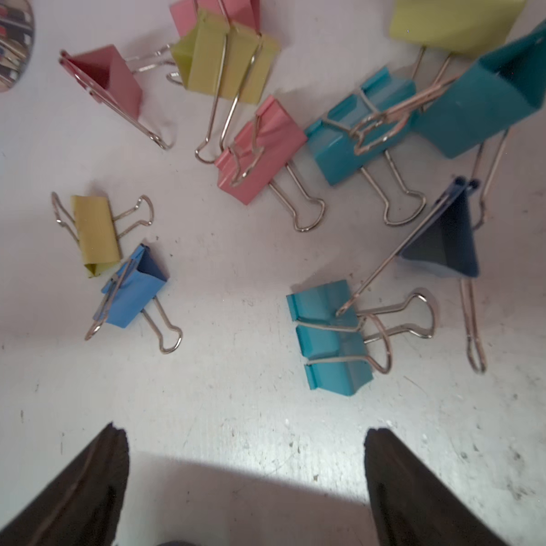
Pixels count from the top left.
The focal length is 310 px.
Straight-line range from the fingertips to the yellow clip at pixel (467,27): 19 centimeters.
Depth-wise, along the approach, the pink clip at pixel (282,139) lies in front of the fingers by 12 centimeters.
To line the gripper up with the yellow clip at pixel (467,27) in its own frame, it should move 10 centimeters right and 12 centimeters up.
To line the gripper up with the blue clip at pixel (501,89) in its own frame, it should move 8 centimeters right and 9 centimeters up.
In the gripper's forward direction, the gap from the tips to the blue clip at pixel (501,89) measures 6 centimeters.
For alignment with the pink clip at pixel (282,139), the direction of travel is right.
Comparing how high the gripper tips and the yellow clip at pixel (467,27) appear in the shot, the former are lower.
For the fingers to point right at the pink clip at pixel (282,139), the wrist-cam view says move up.
